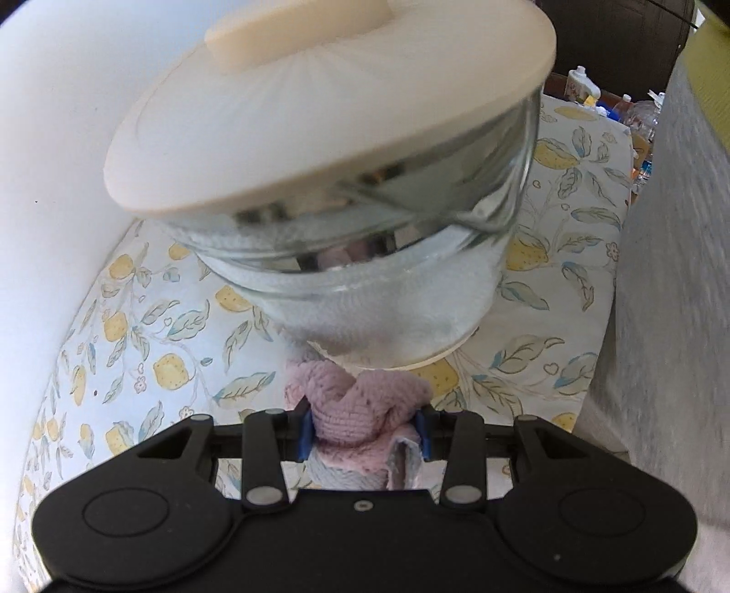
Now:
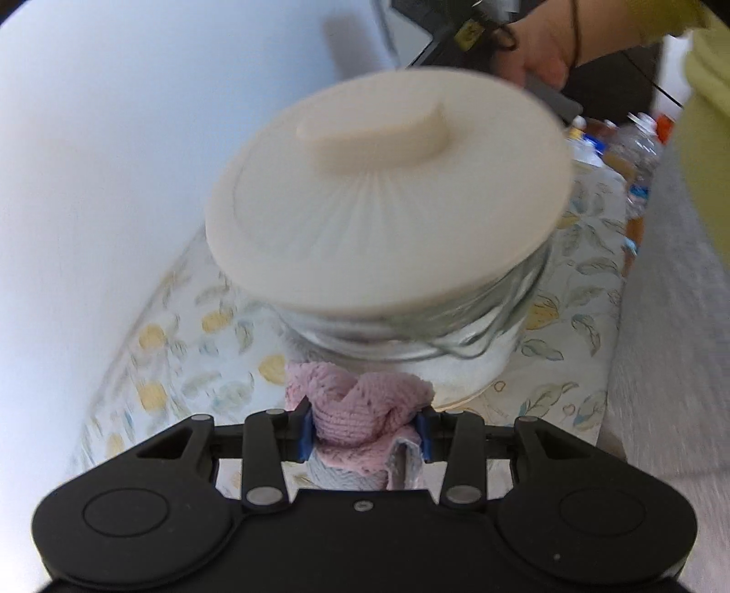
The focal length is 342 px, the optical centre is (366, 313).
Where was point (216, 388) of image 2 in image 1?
[174, 317]
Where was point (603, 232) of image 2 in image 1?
[606, 182]
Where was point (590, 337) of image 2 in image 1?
[582, 290]
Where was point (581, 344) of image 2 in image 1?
[571, 295]
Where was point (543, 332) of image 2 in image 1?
[528, 276]
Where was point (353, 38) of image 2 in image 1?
out of view
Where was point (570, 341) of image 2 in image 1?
[559, 291]
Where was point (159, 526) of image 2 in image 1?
on the gripper
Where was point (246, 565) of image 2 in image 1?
on the gripper
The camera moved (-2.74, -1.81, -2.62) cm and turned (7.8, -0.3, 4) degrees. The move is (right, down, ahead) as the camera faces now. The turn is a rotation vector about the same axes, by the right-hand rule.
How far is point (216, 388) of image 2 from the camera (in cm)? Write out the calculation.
Same point in image 1: (174, 317)
Lens distortion: too large to triangulate
Depth: about 29.1 cm
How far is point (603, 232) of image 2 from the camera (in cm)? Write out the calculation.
Same point in image 1: (606, 182)
Lens distortion: too large to triangulate
Depth: about 26.1 cm
